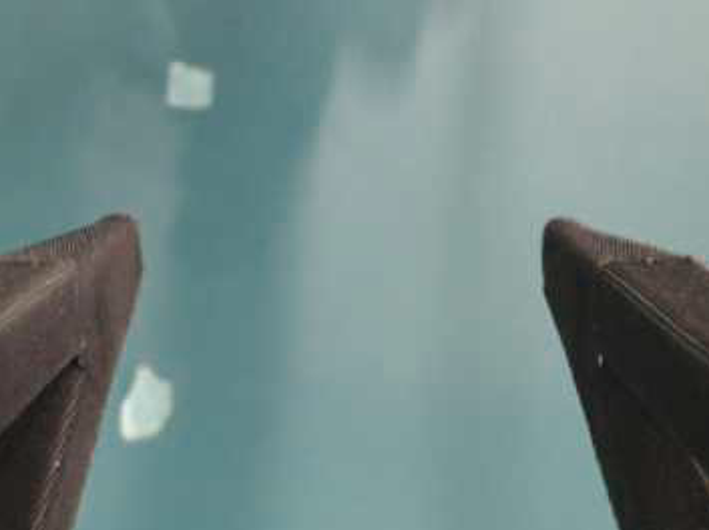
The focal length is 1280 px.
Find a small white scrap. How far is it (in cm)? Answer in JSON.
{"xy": [149, 400], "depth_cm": 31.1}
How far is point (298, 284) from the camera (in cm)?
33.3
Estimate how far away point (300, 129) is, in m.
0.356
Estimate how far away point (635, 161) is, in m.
0.378
